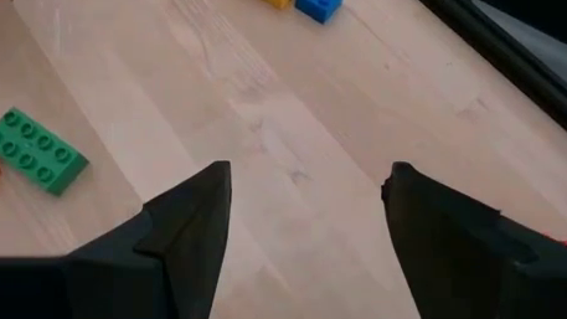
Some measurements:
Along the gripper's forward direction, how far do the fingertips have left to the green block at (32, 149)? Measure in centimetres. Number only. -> 14.9
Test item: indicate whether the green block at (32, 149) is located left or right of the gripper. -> left
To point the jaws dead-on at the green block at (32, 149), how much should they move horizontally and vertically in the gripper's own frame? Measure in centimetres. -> left 17.4, down 6.7
